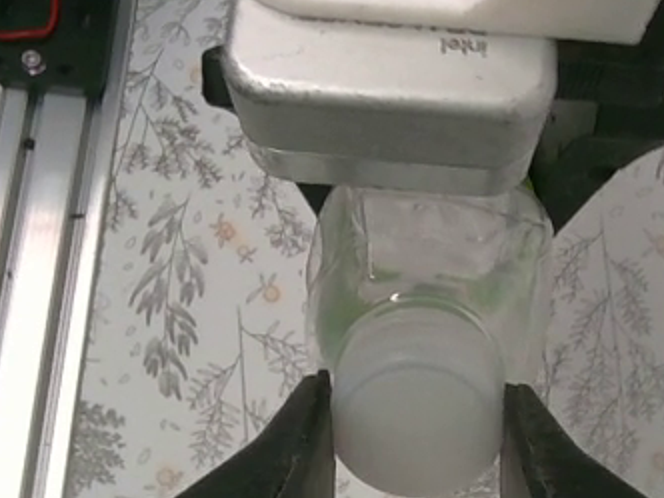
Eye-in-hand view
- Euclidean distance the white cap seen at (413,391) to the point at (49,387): 30.9 centimetres
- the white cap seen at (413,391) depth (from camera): 13.7 centimetres
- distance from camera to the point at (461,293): 15.8 centimetres
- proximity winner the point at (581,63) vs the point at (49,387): The point at (581,63)
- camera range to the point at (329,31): 10.0 centimetres
